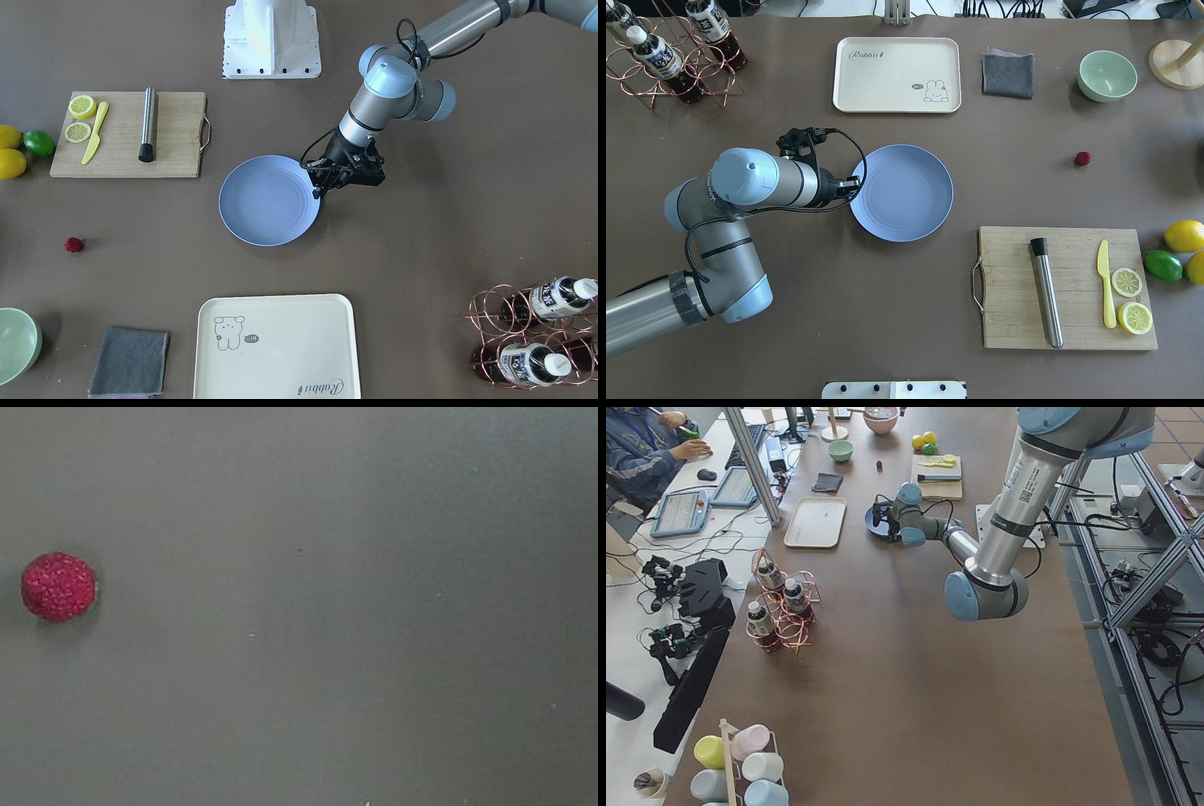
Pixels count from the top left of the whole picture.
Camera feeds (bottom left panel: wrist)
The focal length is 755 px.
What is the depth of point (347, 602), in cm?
33.5
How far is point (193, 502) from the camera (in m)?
0.358
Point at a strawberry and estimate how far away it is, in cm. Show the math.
Position in the image: (59, 587)
Endpoints: (59, 553), (59, 622)
Apparent size = 622 - 553 = 69 px
True size ≈ 3.1 cm
Depth = focal length × true size / apparent size = 755 × 3.1 / 69 = 33.9 cm
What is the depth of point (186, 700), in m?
0.336
